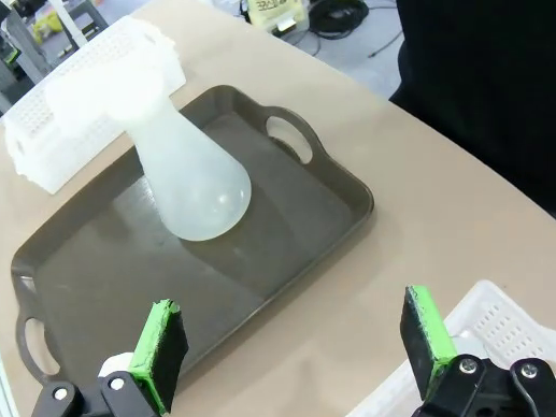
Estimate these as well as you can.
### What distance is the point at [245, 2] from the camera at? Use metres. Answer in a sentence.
The point at [245, 2] sits about 1.946 meters away.

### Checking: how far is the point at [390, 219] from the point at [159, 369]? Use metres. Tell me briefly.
Looks like 0.309 meters.

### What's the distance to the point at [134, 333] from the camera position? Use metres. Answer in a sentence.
That's 0.373 meters.

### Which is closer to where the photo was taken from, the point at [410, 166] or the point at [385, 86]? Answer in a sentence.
Pretty sure it's the point at [410, 166].

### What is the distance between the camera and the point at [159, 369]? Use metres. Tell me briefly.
Maybe 0.102 meters.

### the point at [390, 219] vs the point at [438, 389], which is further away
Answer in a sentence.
It's the point at [390, 219].

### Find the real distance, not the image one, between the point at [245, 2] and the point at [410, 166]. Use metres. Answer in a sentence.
They're about 1.921 meters apart.

